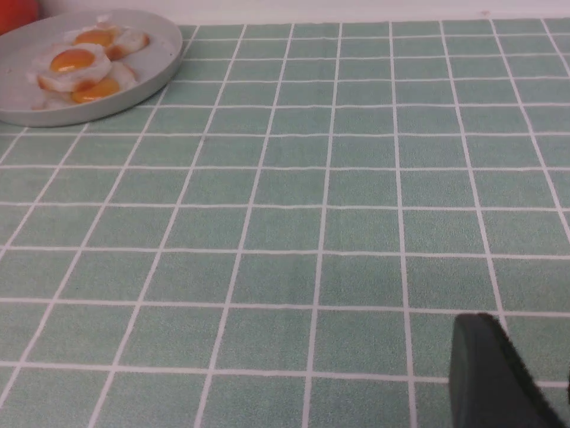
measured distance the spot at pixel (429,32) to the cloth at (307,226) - 11.1 inches
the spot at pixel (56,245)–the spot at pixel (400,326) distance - 8.3 inches
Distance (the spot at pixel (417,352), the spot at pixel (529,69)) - 11.8 inches
